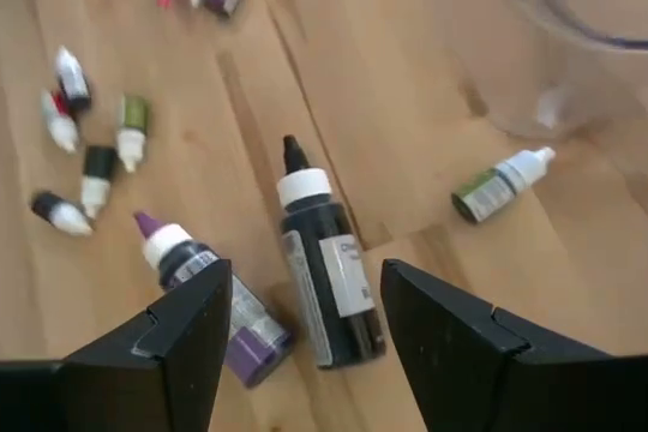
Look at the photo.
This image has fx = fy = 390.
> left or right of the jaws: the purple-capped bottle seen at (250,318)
Left.
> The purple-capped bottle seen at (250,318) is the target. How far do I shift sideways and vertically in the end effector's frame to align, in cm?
2.5 cm left / 6.6 cm down.
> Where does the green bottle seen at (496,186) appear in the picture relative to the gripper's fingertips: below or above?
Above.
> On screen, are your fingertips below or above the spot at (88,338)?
Above.
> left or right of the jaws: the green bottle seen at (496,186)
Right.
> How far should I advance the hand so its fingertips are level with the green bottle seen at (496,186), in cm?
Roughly 7.8 cm.
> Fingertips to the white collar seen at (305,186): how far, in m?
Roughly 0.093 m.
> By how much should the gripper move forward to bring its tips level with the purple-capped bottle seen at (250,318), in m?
Roughly 0.077 m.
